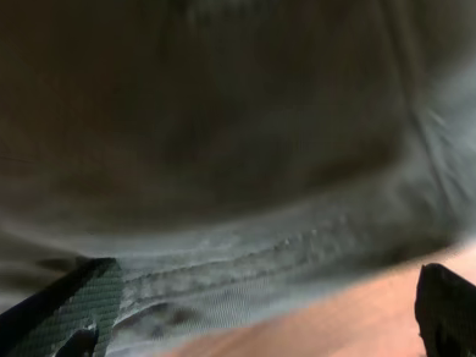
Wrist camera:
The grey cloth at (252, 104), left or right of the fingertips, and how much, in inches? About 0.2 inches to the left, I think.
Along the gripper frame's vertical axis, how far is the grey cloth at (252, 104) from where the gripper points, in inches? Looks like 1.2 inches up.
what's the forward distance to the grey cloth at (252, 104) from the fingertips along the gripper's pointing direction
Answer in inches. 1.4 inches along the approach axis.
